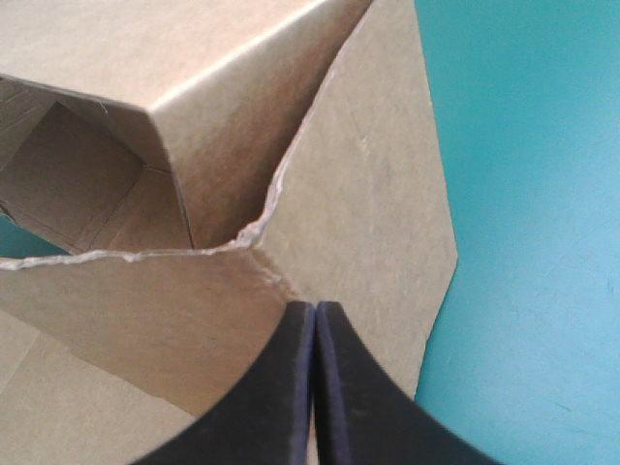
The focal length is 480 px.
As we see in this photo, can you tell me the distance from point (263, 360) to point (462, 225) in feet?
0.74

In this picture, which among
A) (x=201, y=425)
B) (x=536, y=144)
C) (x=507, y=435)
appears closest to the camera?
(x=201, y=425)

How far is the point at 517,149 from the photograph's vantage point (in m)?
0.30

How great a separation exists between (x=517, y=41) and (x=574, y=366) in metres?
0.22

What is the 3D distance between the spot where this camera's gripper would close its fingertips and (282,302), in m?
0.01

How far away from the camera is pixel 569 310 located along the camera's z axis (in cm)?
24.8

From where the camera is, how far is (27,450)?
0.32 meters

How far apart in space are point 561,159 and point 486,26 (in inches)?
4.92

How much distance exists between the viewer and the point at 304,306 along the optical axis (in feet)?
0.37

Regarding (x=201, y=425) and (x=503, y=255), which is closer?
(x=201, y=425)

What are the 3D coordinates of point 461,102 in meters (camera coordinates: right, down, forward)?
(0.105, -0.074, 0.330)

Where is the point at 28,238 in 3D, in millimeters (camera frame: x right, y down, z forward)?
(-252, 26, 434)

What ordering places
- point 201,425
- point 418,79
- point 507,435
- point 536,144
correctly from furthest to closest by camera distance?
point 536,144, point 507,435, point 418,79, point 201,425

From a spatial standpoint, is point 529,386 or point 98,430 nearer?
point 529,386

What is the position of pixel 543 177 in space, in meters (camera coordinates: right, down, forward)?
(0.139, -0.019, 0.285)

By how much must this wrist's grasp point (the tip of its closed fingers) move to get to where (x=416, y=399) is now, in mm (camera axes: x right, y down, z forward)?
(55, 67, 131)

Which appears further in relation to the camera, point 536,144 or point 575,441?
point 536,144

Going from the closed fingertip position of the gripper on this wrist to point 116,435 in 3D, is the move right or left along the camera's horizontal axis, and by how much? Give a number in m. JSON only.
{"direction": "left", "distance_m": 0.123}

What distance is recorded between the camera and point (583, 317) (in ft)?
0.80

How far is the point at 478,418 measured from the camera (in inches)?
9.43

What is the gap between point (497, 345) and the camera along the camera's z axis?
0.25 meters

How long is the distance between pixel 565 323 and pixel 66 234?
34.1 cm

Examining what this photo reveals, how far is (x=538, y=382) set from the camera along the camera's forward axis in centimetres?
23.8

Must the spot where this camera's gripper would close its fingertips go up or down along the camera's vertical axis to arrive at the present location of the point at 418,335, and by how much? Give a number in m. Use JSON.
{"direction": "down", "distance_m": 0.032}

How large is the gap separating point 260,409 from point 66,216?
34.5cm

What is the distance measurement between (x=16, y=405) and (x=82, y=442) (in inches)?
2.80

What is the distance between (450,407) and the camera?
24.6 cm
